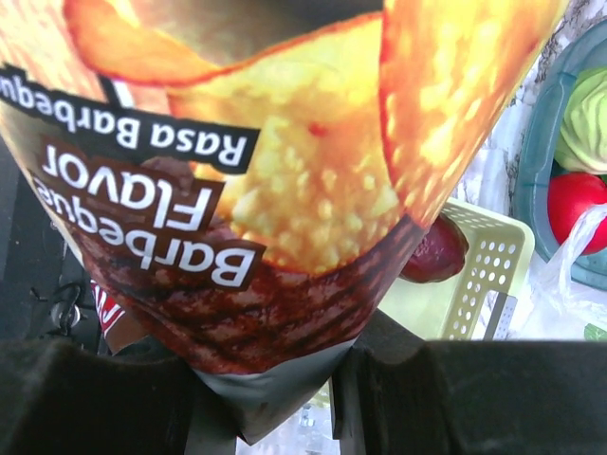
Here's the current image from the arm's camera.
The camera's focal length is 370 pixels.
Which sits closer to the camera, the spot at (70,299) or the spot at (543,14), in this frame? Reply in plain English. The spot at (70,299) and the spot at (543,14) differ in depth, and the closer of them is the spot at (543,14).
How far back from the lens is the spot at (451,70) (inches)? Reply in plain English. The spot at (451,70) has a depth from the camera of 1.8 in.
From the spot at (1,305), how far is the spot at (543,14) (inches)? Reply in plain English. Between the spot at (1,305) and the spot at (543,14), the distance is 20.1 in.
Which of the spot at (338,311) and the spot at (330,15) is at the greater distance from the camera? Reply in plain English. As for the spot at (338,311) and the spot at (330,15), the farther away is the spot at (338,311).
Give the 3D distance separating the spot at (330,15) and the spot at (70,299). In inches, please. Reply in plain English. Straight-line distance, the spot at (330,15) to the spot at (70,299): 17.6 in.
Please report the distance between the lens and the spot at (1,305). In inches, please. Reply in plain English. The camera is separated from the spot at (1,305) by 15.6 in.
